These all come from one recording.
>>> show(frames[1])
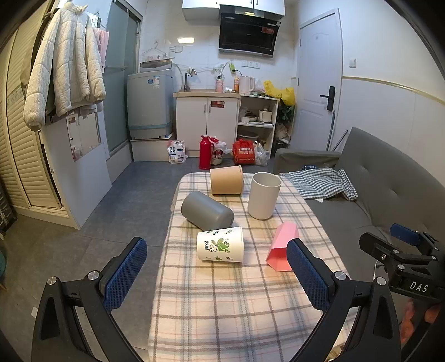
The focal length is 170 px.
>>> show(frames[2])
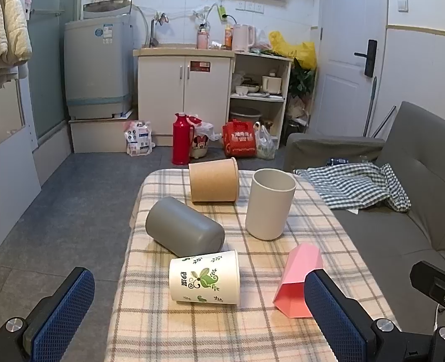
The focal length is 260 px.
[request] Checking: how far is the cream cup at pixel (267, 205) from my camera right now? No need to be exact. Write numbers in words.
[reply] Three hundred eighty-six millimetres
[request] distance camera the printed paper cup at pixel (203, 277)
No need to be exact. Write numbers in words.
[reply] Two hundred seventy-five millimetres
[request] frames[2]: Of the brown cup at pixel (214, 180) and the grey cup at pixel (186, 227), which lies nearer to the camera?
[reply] The grey cup
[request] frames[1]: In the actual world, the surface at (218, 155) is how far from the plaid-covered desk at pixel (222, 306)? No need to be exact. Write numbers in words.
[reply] One thousand six hundred ninety-six millimetres
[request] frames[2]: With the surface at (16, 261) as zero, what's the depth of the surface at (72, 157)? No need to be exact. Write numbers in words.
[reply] Nine hundred forty-five millimetres
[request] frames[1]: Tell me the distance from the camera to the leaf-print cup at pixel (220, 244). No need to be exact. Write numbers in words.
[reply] Two hundred eighty-three millimetres
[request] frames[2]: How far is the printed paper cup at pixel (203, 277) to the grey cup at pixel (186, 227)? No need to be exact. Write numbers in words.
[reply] Eighty-four millimetres
